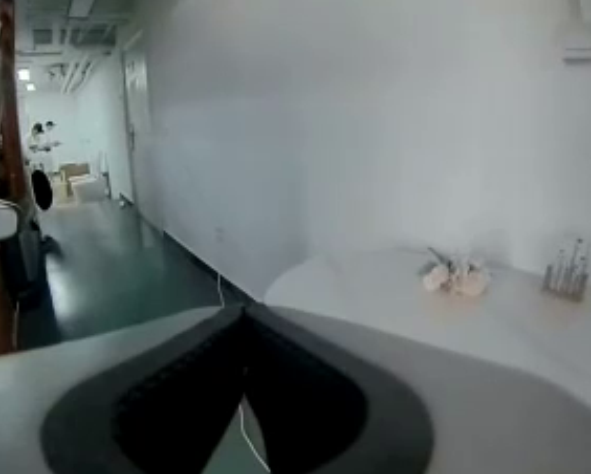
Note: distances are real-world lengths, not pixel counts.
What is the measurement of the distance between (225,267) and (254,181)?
0.778 metres

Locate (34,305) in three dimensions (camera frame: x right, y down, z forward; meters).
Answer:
(-1.734, 0.576, 1.802)

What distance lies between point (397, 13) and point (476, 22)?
0.856 ft

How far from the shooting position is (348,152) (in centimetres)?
115.8

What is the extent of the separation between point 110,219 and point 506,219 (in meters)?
4.060

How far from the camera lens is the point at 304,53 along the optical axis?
3.762 feet

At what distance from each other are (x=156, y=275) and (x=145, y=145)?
1.427 meters

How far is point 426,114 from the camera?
2.938 ft

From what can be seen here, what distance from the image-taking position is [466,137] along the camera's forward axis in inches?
32.80

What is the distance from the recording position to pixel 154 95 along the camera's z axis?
8.183ft

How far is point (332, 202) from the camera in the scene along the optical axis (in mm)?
1294

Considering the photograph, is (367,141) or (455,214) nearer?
(455,214)

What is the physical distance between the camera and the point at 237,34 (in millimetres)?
1410

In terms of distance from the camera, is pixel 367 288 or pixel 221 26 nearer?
pixel 367 288

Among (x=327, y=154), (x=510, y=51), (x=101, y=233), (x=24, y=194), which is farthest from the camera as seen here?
(x=101, y=233)

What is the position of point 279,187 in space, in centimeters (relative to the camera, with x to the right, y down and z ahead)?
(-7.4, -23.4, 152.1)

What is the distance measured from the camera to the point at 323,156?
125.2 cm

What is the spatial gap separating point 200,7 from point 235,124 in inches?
34.37

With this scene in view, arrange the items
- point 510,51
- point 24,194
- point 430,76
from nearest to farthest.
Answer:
1. point 510,51
2. point 430,76
3. point 24,194

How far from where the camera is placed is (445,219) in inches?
38.05

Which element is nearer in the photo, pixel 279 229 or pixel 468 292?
pixel 468 292

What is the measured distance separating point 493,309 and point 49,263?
10.403 ft

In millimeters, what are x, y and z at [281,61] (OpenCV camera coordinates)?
(-45, -766, 1255)
